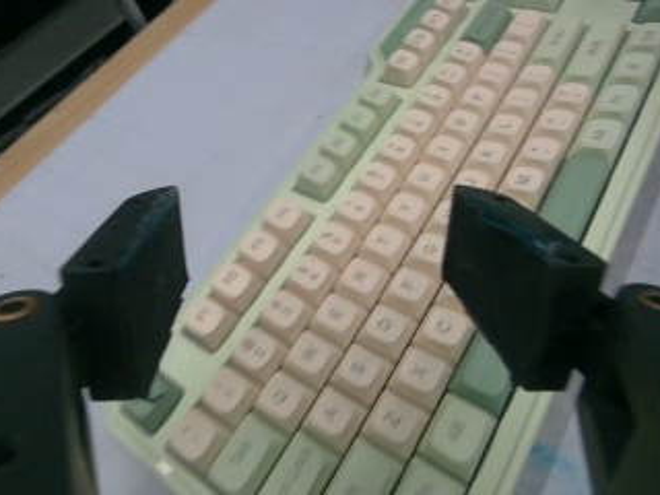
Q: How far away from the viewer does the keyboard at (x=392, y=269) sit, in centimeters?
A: 18.6 cm
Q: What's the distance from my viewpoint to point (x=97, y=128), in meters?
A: 0.348 m
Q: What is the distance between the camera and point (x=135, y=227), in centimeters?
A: 8.6 cm
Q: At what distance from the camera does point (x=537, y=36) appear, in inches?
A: 9.7 in
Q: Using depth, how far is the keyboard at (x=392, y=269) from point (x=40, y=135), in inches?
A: 15.1 in
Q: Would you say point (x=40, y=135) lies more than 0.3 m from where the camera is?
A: yes
